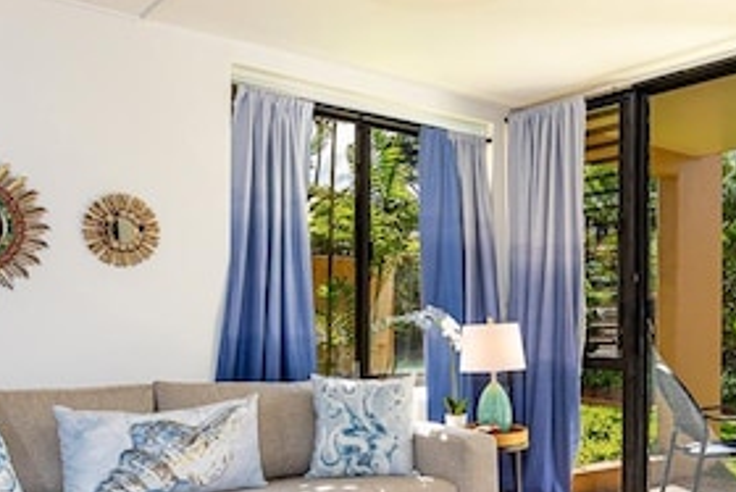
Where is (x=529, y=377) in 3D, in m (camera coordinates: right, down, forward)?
(0.96, 0.78, 4.86)

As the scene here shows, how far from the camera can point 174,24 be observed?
4210mm

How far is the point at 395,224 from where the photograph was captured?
5058 millimetres

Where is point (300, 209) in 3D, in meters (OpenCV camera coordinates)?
(-0.32, -0.17, 4.47)

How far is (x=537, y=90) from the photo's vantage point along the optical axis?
4985mm

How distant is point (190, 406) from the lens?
11.7 feet

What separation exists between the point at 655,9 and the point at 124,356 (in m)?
2.80

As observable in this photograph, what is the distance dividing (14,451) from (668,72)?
3.50 meters

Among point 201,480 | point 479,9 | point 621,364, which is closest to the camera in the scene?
point 201,480

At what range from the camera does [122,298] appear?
401 cm

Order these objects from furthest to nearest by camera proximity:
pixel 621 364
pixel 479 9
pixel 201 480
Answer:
pixel 621 364 > pixel 479 9 > pixel 201 480

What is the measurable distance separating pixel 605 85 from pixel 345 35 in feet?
5.04

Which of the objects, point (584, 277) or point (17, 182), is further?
point (584, 277)

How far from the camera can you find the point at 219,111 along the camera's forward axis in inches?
170

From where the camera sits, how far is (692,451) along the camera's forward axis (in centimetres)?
425

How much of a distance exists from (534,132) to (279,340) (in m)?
2.03

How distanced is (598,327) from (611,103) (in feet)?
4.21

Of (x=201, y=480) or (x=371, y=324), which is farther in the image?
(x=371, y=324)

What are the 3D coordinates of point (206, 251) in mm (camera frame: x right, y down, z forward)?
(-746, 44, 4252)

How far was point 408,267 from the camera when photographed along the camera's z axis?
5.06 m

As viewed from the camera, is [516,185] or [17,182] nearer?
[17,182]

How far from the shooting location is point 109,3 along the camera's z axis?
13.1 feet

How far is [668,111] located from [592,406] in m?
1.74
